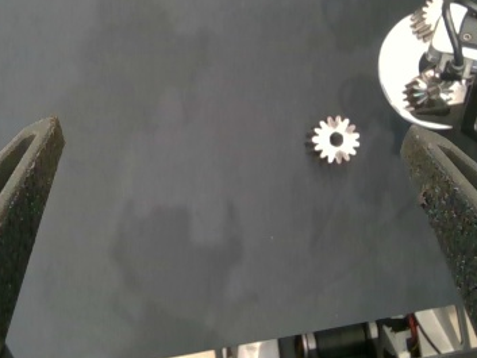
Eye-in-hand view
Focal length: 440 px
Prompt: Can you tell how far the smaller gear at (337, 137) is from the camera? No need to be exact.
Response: In camera coordinates, the smaller gear at (337, 137) has a depth of 47 centimetres.

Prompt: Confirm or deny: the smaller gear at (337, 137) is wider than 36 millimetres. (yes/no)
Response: yes

